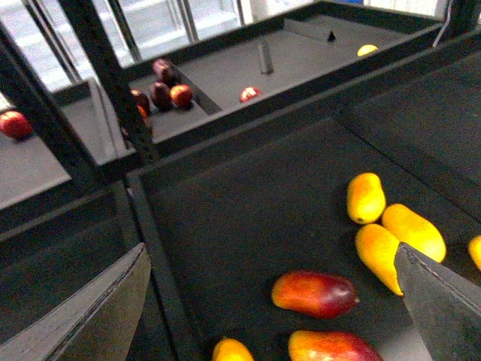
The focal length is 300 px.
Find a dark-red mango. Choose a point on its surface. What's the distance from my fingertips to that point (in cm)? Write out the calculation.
Where the fingertips would meet: pixel (264, 251), depth ≈ 10.0 cm
Dark-red mango: pixel (314, 294), depth ≈ 41.9 cm
Ahead = object depth − fingertip depth = 41.9 − 10.0 = 31.9 cm
Right of the fingertips ≈ 9.6 cm
Down from the fingertips ≈ 13.2 cm
Distance = √(ahead² + right² + down²) = √(31.9² + 9.6² + 13.2²) = 35.8 cm
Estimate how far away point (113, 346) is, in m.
0.08
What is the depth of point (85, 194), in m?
0.70
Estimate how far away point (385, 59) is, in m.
0.97
